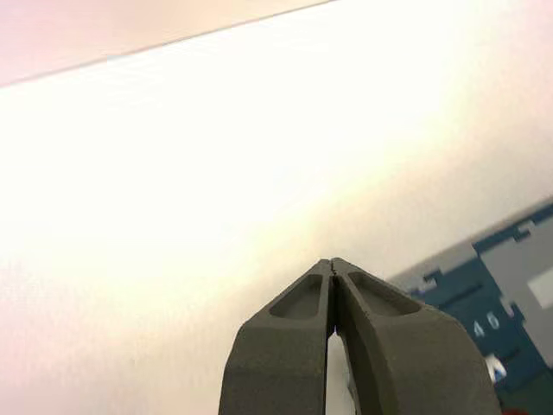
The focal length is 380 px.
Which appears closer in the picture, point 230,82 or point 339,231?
point 339,231

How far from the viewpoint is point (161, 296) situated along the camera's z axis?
0.39 m

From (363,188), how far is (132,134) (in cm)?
27.3

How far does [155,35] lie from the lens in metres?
0.47

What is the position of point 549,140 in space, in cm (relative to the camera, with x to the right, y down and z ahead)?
(33.6, -8.3, 43.3)

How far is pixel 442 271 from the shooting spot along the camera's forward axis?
0.30 metres

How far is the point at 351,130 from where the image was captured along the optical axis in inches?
17.45

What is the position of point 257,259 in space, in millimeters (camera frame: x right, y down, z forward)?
(-19, 55, 395)

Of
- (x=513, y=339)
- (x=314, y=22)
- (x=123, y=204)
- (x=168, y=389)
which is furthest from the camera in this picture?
(x=314, y=22)

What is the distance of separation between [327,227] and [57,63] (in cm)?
37.6

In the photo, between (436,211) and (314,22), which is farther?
(314,22)

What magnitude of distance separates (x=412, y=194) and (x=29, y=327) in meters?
0.42

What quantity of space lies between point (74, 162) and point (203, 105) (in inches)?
6.23

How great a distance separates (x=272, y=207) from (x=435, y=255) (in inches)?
7.27

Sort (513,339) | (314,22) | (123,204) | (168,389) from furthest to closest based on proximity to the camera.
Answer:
1. (314,22)
2. (123,204)
3. (168,389)
4. (513,339)

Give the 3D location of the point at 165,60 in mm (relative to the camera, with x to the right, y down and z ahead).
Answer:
(-138, -185, 482)

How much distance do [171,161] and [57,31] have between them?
18.6cm

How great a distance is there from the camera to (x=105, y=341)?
0.37 m

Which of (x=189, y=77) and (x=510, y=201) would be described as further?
(x=189, y=77)

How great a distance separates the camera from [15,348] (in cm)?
37.4

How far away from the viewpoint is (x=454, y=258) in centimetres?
30.3

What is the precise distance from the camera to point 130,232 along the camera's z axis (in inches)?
16.10

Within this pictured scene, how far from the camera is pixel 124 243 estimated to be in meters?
0.41
